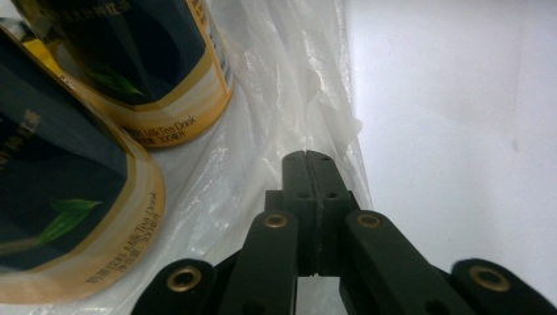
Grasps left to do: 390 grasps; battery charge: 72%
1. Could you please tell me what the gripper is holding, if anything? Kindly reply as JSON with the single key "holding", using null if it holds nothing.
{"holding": null}
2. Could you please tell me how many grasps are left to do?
There are 390 grasps left to do.
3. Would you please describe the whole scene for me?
Two dark drink cans with gold and cream bands near their bases are on the left, next to a crinkled, see-through plastic bag. A black gripper with its fingers together reaches in from the bottom, and a plain white surface fills the right side.
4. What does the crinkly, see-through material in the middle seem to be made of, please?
Thin plastic
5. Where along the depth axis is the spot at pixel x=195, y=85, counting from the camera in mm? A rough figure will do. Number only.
104
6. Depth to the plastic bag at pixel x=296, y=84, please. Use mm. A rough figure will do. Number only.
127
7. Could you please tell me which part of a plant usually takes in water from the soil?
The roots
